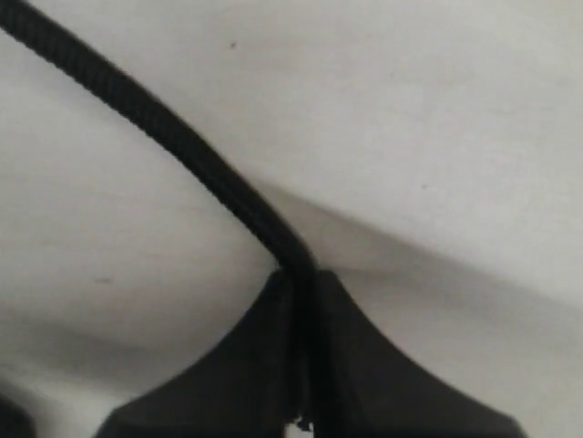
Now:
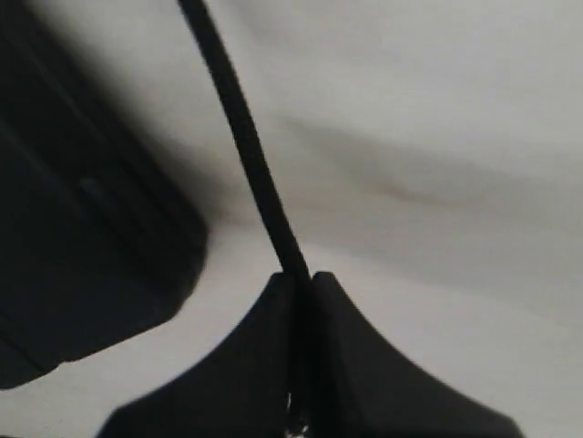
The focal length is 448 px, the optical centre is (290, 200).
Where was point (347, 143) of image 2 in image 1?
out of view
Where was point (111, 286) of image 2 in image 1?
out of view
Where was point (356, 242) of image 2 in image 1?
out of view
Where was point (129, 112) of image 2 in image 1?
out of view
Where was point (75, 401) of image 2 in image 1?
out of view
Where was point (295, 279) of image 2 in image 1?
on the gripper
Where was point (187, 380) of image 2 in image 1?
on the gripper
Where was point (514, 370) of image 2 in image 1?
out of view
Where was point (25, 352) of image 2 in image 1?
out of view
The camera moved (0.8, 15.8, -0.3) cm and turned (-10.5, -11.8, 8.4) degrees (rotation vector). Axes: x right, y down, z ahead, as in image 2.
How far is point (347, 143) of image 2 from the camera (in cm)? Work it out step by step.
Match in image 1: out of view, so can't triangulate
Depth ≈ 19.7 cm
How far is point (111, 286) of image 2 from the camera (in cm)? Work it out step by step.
Match in image 1: out of view, so can't triangulate
Depth ≈ 16.5 cm
